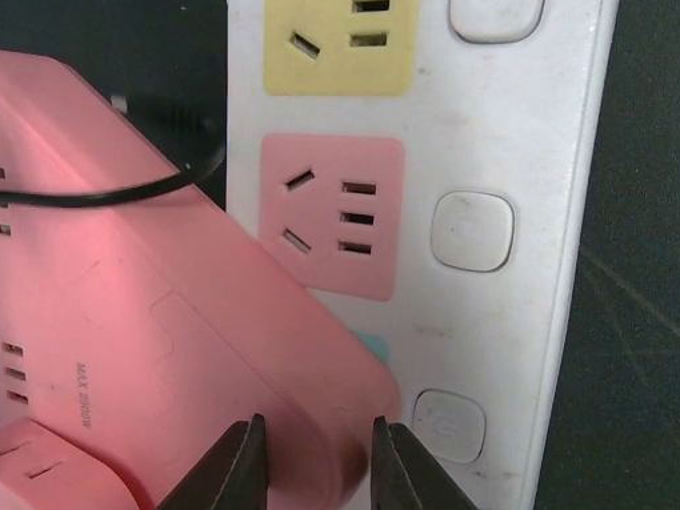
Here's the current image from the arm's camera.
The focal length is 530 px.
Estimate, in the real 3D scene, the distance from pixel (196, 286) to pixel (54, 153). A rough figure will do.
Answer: ~4 cm
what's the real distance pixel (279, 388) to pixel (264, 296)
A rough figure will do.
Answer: ~2 cm
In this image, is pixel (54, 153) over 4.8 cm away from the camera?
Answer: Yep
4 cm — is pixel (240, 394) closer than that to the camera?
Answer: Nope
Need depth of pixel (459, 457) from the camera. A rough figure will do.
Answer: ~10 cm
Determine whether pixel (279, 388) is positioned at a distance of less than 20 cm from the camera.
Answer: Yep
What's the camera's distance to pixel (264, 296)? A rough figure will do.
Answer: ~10 cm
